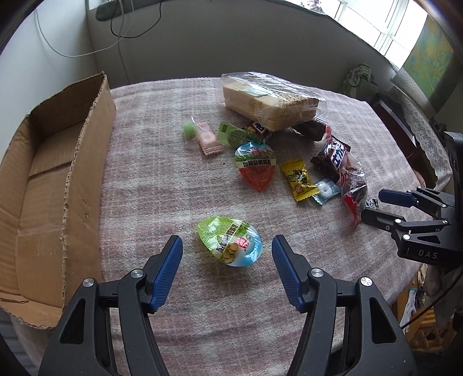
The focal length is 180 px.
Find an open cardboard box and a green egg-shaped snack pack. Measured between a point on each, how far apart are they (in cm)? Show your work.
Open cardboard box: pixel (87, 173), depth ≈ 10.8 cm
Green egg-shaped snack pack: pixel (230, 241), depth ≈ 12.0 cm
Difference across the image ≈ 12.3 cm
Depth difference = 12.0 - 10.8 = 1.2 cm
Distance = sqrt(difference across the image^2 + depth difference^2) = sqrt(12.3^2 + 1.2^2) = 12.4 cm
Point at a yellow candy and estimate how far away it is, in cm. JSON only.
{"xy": [298, 181], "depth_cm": 17.0}
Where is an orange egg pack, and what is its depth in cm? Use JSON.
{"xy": [255, 166], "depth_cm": 16.3}
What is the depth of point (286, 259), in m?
0.080
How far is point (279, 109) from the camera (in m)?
0.149
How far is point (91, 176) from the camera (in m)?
0.118
